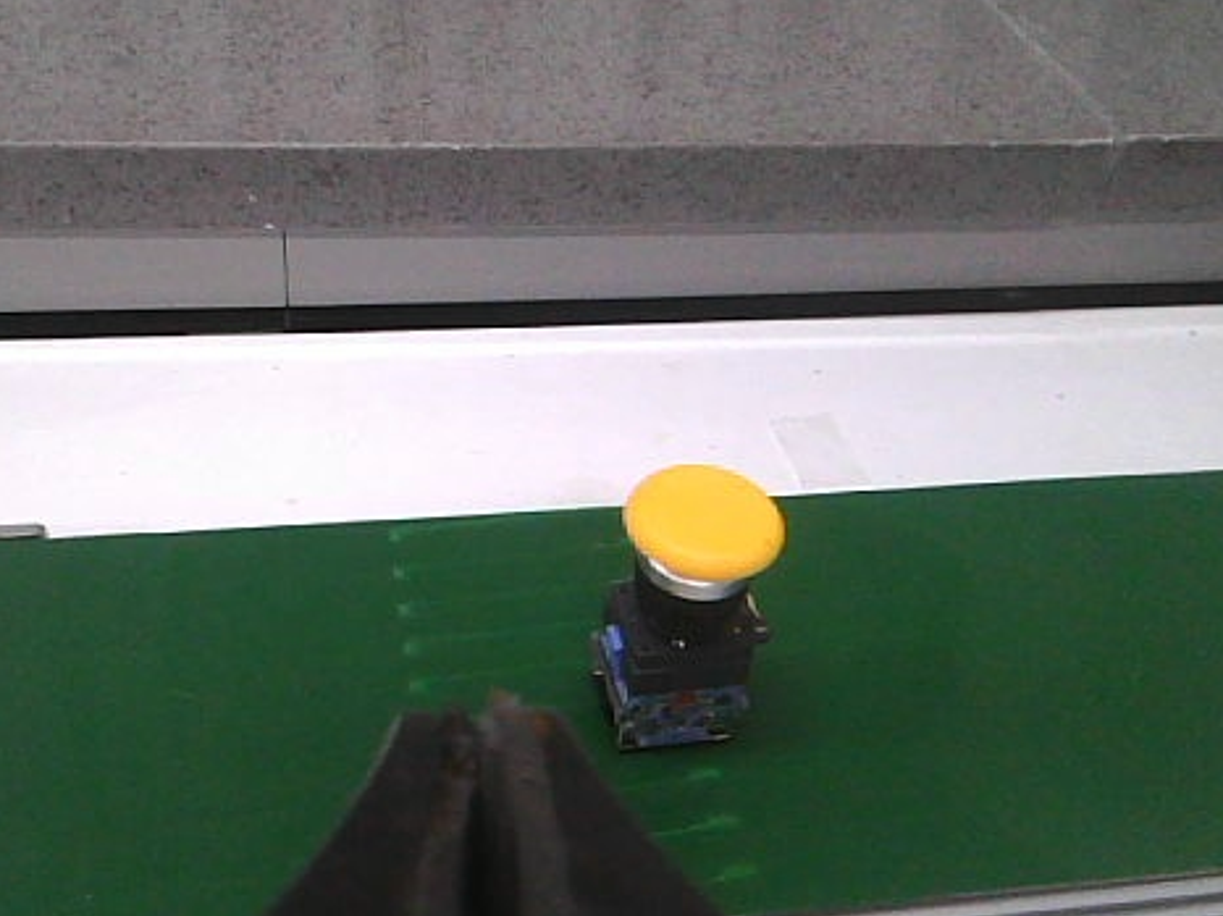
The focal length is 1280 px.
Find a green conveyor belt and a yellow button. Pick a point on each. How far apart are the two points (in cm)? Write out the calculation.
Green conveyor belt: pixel (14, 767), depth ~ 33.3 cm
Yellow button: pixel (702, 520), depth ~ 31.0 cm
Offset in the image plane ~ 18.5 cm
Depth offset = 33.3 - 31.0 = 2.3 cm
Total distance = sqrt(offset in the image plane**2 + depth offset**2) = sqrt(18.5**2 + 2.3**2) = 18.6 cm
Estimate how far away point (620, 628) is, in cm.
33.1
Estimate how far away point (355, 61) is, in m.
0.593
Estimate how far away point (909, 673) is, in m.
0.372
